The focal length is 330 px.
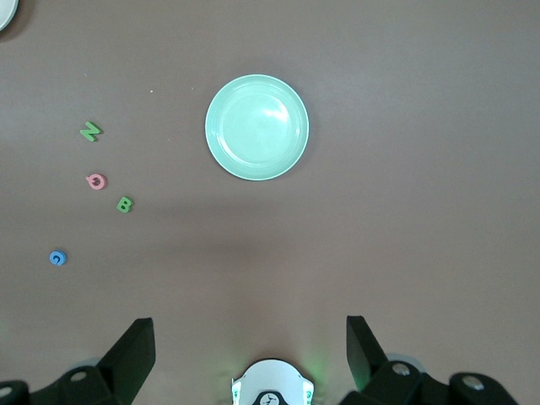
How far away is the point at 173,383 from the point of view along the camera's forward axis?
769mm

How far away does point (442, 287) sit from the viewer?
2.282 ft

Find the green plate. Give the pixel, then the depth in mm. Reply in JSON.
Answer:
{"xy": [256, 126], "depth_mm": 643}

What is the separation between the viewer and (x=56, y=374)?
2.550 ft

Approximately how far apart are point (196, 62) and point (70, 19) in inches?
10.01

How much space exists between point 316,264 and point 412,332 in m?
0.266

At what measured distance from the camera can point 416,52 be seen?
0.609 meters

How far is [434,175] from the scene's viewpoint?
651 mm

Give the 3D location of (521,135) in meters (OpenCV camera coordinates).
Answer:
(0.487, -0.133, 0.630)

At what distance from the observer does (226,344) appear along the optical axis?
0.743 metres

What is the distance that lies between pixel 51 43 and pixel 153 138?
0.264 meters

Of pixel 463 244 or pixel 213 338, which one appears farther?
pixel 213 338

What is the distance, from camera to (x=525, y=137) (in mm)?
630

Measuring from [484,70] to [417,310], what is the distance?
1.649 feet

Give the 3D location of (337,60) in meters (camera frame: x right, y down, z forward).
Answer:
(0.124, -0.273, 0.617)

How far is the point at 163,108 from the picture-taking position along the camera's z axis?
0.647 metres

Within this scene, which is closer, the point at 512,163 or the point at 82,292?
the point at 512,163

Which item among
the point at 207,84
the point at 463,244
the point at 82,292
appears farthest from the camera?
the point at 82,292
